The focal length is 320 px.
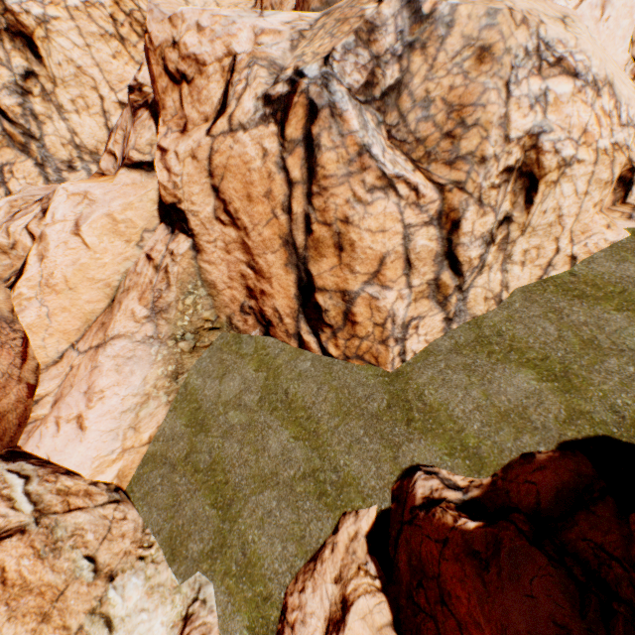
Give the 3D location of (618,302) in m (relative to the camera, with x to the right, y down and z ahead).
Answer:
(8.31, -0.42, 8.76)

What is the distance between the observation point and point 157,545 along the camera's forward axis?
904 centimetres

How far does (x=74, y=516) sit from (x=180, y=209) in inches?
381

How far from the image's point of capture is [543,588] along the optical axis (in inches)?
210

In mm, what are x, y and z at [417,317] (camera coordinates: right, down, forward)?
(2971, -15, 9461)

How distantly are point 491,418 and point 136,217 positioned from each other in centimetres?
1470

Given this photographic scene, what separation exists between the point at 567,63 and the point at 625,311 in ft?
21.1

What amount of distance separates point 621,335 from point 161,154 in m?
14.8

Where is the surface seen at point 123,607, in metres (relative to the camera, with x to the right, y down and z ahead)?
(-4.79, 7.17, 7.85)

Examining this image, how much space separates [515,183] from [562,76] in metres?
2.43

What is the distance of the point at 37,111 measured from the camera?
18.7 meters

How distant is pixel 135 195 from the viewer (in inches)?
528

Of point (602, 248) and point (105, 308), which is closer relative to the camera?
point (602, 248)

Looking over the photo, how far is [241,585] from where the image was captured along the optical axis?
306 inches

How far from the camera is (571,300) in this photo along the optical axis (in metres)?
9.24

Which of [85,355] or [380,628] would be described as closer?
[380,628]

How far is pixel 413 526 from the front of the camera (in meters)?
7.05

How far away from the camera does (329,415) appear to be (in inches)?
379

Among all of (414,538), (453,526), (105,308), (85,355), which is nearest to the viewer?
(453,526)

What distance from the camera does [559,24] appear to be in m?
7.85

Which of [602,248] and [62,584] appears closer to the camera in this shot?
[62,584]

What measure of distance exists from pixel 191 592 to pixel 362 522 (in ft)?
15.4

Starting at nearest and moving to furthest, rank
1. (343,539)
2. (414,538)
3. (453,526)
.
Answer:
1. (453,526)
2. (414,538)
3. (343,539)
